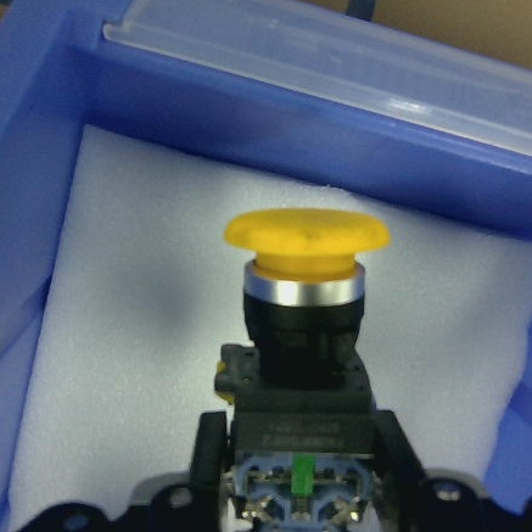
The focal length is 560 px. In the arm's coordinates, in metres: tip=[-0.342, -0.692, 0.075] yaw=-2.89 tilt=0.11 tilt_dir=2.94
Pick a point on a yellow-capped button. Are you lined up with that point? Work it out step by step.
Yellow-capped button: at (313, 245)
Going straight down, the gripper lands at: (297, 447)
Error right in the image ~ 0.001 m
Error up in the image ~ 0.061 m
Image right, in the arm's axes = (cos(yaw), sin(yaw)) = (cos(-2.89), sin(-2.89)) = (-0.969, -0.249)
Image up, in the arm's axes = (-sin(yaw), cos(yaw)) = (0.249, -0.969)
Move = error right * image right + error up * image up = 0.001 * (-0.969, -0.249) + 0.061 * (0.249, -0.969) = (0.014, -0.059) m
New position = tip + move = (-0.342, -0.692) + (0.014, -0.059) = (-0.328, -0.751) m
Distance to move = sqrt(0.014**2 + (-0.059)**2) = 0.061 m
Lined up (within 0.02 m)? 0.061 >= 0.02, so no
